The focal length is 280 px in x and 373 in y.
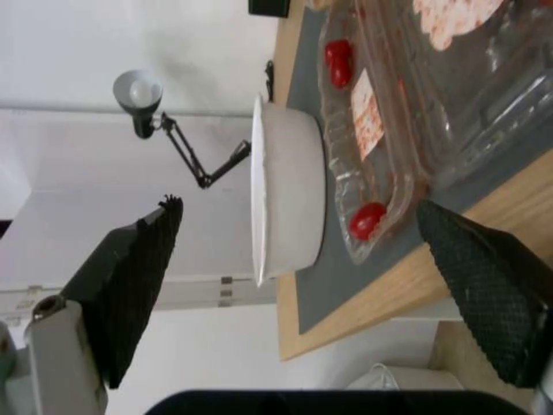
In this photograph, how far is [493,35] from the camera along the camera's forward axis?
0.136m

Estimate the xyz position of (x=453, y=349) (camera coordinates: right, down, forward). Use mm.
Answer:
(732, 456, 1168)

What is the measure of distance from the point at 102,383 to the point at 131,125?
3.697ft

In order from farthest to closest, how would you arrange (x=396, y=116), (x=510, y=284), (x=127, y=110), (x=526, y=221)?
1. (x=127, y=110)
2. (x=396, y=116)
3. (x=526, y=221)
4. (x=510, y=284)

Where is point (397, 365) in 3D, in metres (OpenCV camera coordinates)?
(0.534, 0.539, 1.249)

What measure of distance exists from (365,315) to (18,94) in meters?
1.220

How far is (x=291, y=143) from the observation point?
396 mm

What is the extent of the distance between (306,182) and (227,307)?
2.578 ft

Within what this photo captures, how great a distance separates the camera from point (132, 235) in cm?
9.2

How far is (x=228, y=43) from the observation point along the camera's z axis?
0.891 meters

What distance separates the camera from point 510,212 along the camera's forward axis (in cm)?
14.5

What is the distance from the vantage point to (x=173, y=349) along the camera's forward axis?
106.8cm

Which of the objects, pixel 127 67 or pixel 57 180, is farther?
pixel 57 180

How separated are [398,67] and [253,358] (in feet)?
3.545

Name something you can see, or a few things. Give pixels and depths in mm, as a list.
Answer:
- tray (403, 114): 195 mm

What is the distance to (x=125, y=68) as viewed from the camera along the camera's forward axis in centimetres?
91.2

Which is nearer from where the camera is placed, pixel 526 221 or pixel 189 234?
pixel 526 221

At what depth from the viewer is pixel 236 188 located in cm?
139.7
